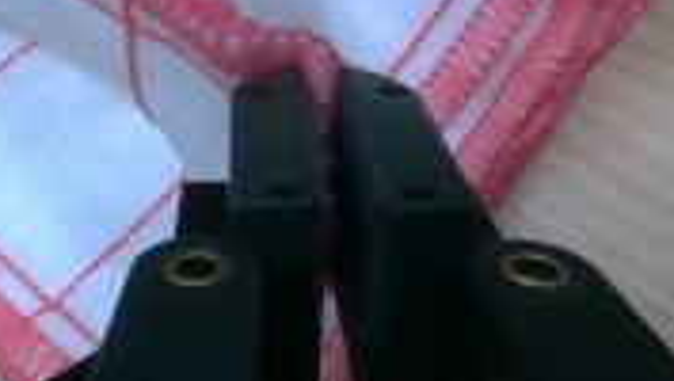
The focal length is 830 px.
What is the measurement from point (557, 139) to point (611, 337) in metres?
0.096

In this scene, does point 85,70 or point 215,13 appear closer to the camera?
point 215,13

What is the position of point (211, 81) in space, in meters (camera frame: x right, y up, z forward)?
(-0.017, 0.015, 0.110)

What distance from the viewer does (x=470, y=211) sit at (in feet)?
0.250

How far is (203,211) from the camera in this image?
0.086 meters

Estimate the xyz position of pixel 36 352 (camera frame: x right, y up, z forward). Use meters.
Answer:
(-0.045, -0.024, 0.123)

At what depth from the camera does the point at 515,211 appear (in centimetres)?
14.9

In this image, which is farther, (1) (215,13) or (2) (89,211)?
(2) (89,211)

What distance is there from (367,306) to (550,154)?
85 mm

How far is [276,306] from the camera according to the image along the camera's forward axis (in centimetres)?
7.7

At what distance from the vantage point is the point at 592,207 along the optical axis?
151 mm

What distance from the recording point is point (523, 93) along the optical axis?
140 millimetres

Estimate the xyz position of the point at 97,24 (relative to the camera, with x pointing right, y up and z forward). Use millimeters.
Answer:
(-37, 26, 124)

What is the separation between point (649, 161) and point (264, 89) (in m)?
0.087

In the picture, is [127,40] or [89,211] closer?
[127,40]

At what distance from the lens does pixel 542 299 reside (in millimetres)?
70

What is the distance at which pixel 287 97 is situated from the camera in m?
0.094

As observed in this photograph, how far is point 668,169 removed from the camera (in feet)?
0.506

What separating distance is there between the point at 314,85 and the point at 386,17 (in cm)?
4.1
